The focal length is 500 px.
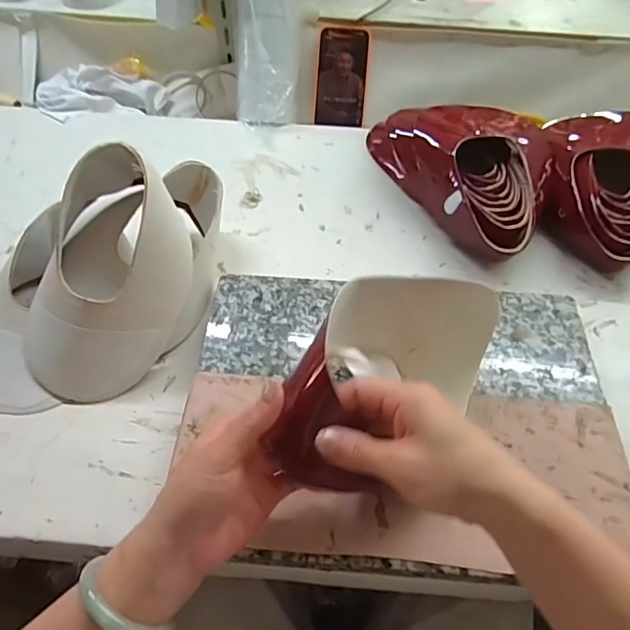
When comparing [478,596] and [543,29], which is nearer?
[478,596]

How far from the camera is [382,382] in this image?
1.013ft

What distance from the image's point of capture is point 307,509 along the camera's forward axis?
38.8 cm

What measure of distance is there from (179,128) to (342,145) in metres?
0.250

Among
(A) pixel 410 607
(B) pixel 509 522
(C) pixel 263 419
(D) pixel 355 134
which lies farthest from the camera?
(D) pixel 355 134

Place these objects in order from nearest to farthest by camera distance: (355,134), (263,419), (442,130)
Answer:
(263,419) → (442,130) → (355,134)

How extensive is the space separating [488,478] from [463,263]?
36.9 cm

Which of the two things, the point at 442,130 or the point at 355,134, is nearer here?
the point at 442,130

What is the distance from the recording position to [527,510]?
267mm

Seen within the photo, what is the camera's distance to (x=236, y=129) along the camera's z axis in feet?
2.426

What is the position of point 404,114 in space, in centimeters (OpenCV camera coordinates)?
(11.7, -26.1, 64.7)

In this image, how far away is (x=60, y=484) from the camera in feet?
1.394

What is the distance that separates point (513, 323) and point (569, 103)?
0.484m

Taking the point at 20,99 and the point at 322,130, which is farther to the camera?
the point at 20,99

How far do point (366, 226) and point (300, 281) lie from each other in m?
0.138

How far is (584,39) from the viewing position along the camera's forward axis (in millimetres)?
749

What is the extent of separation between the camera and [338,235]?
2.017 ft

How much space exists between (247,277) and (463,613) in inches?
15.01

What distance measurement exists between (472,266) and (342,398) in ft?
1.118

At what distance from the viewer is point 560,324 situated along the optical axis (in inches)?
19.91

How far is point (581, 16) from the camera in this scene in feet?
2.576

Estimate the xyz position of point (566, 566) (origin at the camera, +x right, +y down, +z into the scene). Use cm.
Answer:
(13.6, 13.6, 26.9)

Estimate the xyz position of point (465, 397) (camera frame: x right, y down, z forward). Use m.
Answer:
(0.135, 0.074, 0.447)
